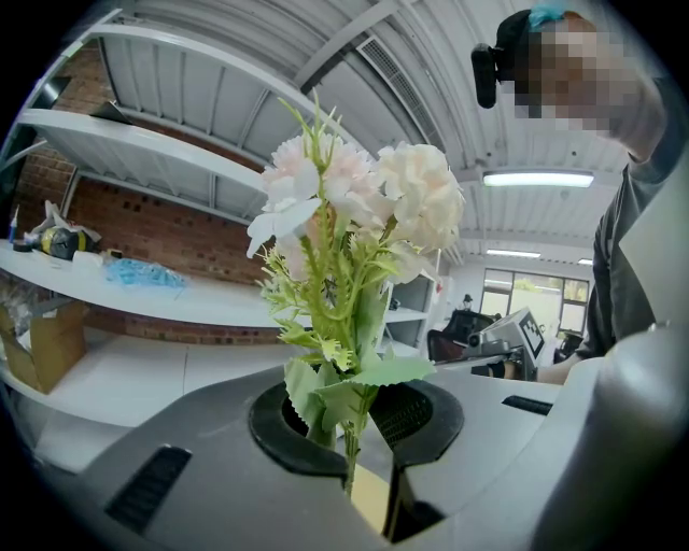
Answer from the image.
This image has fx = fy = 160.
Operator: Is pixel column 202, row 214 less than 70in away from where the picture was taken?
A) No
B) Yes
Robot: B)
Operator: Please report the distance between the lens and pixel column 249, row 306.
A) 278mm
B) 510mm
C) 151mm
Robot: B)
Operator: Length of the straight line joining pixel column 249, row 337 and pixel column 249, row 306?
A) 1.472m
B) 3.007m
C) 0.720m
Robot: C)
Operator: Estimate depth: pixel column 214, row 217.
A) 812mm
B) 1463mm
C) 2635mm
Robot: A)
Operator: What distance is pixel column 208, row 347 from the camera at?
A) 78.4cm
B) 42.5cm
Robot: A)
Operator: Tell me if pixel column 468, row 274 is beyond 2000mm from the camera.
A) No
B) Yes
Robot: B)
